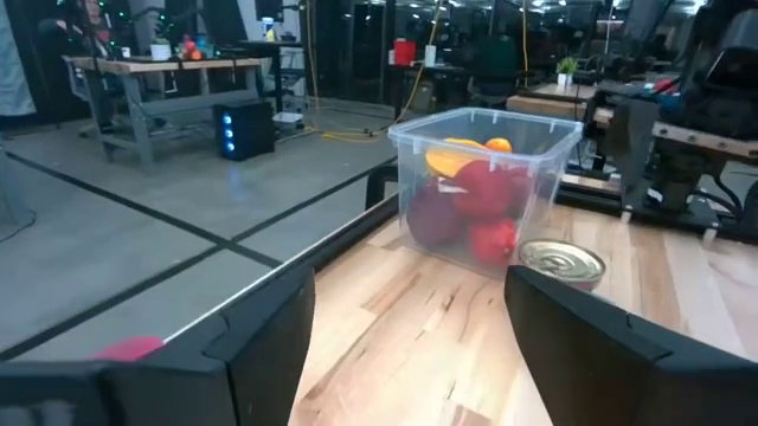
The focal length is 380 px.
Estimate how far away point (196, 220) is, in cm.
236.9
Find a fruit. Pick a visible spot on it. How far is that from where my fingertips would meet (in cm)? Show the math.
Where the fingertips would meet: pixel (416, 283), depth ~ 11.0 cm
Fruit: pixel (490, 234), depth ~ 41.9 cm
Forward = object depth - fingertip depth = 41.9 - 11.0 = 30.9 cm
Right of the fingertips ~ 11.0 cm
Down from the fingertips ~ 0.1 cm
Distance = sqrt(forward**2 + right**2 + down**2) = sqrt(30.9**2 + 11.0**2 + 0.1**2) = 32.8 cm
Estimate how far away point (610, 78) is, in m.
1.784
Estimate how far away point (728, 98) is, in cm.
30.2
